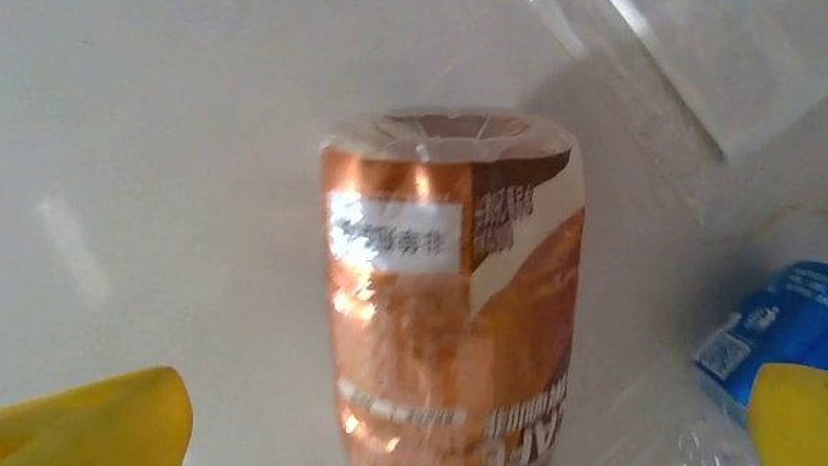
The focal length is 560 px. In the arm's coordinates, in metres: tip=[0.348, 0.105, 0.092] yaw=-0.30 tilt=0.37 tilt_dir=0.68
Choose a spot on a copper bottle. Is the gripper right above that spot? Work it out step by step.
Copper bottle: at (455, 316)
Going straight down, the gripper lands at: (450, 356)
Error right in the image: about 0.001 m
Error up in the image: about 0.009 m
Image right, in the arm's axes = (cos(yaw), sin(yaw)) = (cos(-0.30), sin(-0.30)) = (0.955, -0.296)
Image up, in the arm's axes = (-sin(yaw), cos(yaw)) = (0.296, 0.955)
Move = error right * image right + error up * image up = 0.001 * (0.955, -0.296) + 0.009 * (0.296, 0.955) = (0.004, 0.008) m
Goal = tip + move = (0.348, 0.105) + (0.004, 0.008) = (0.352, 0.113) m
Length of the move = sqrt(0.004^2 + 0.008^2) = 0.009 m
Lined up (within 0.02 m)? 0.009 < 0.02, so yes
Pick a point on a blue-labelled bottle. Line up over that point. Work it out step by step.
Blue-labelled bottle: at (817, 316)
Going straight down, the gripper lands at: (450, 356)
Error right in the image: about 0.100 m
Error up in the image: about -0.008 m (measured parallel to the ground, though from here the point appears above the landing spot)
Image right, in the arm's axes = (cos(yaw), sin(yaw)) = (cos(-0.30), sin(-0.30)) = (0.955, -0.296)
Image up, in the arm's axes = (-sin(yaw), cos(yaw)) = (0.296, 0.955)
Move = error right * image right + error up * image up = 0.100 * (0.955, -0.296) + (-0.008) * (0.296, 0.955) = (0.093, -0.037) m
Goal = tip + move = (0.348, 0.105) + (0.093, -0.037) = (0.441, 0.068) m
Length of the move = sqrt(0.093^2 + (-0.037)^2) = 0.100 m
Lined up before the move (within 0.02 m)? 0.100 >= 0.02, so no
